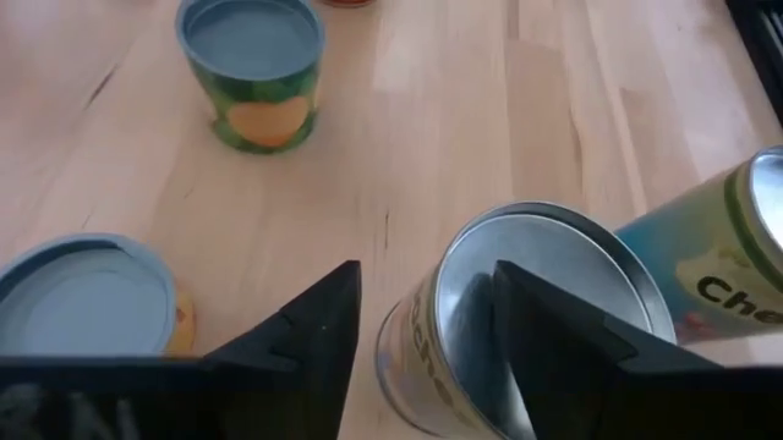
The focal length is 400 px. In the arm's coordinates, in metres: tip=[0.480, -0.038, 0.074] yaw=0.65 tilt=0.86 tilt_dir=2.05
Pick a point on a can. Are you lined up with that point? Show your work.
Can: pixel (449, 389)
Spot straight below the gripper: (430, 286)
Error right in the image ≈ 0.004 m
Error up in the image ≈ -0.026 m
Image right, in the arm's axes = (cos(yaw), sin(yaw)) = (cos(0.65), sin(0.65)) = (0.796, 0.605)
Image up, in the arm's axes = (-sin(yaw), cos(yaw)) = (-0.605, 0.796)
Move = error right × image right + error up × image up = 0.004 × (0.796, 0.605) + (-0.026) × (-0.605, 0.796) = (0.019, -0.018) m
Goal = tip + move = (0.480, -0.038) + (0.019, -0.018) = (0.499, -0.056) m
Length of the move = √(0.019² + (-0.018)²) = 0.026 m
Lined up (within 0.02 m)? 0.026 ≥ 0.02, so no
